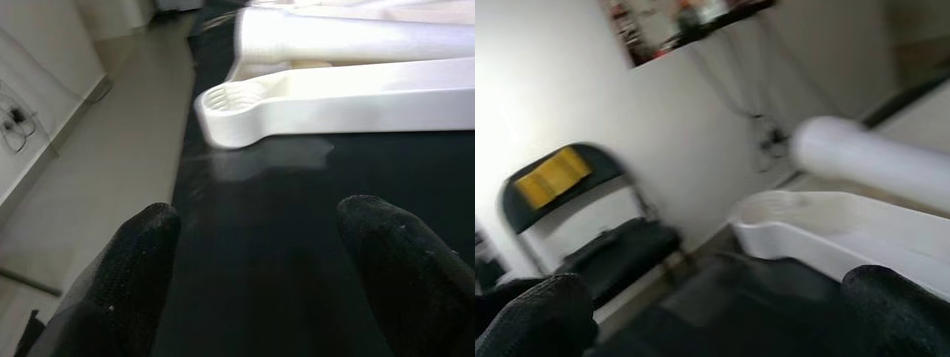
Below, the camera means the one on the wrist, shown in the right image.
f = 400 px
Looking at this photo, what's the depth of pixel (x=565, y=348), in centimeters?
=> approx. 8.0 centimeters
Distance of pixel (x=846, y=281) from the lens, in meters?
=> approx. 0.100 meters
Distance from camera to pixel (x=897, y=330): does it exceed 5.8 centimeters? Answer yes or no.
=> yes
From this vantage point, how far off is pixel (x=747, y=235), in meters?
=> approx. 0.378 meters
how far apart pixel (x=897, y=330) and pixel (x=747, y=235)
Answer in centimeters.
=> approx. 29.7 centimeters
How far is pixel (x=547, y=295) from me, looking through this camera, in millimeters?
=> approx. 80 millimeters
